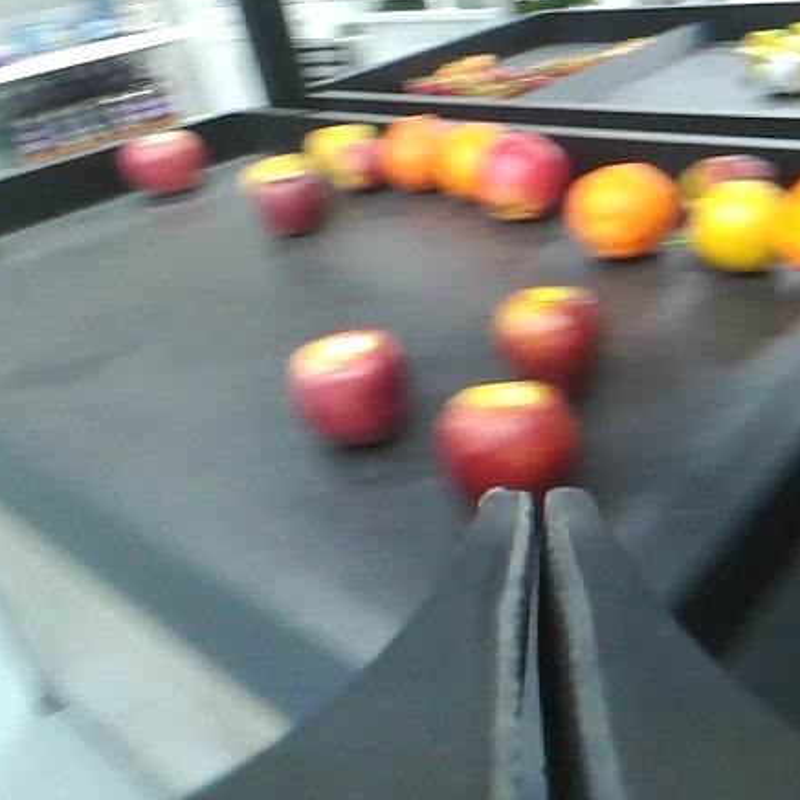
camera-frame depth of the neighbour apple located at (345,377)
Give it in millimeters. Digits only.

617

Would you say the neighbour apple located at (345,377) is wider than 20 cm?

no

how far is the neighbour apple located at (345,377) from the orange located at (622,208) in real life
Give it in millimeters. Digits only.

361

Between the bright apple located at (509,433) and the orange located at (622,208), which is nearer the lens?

bright apple

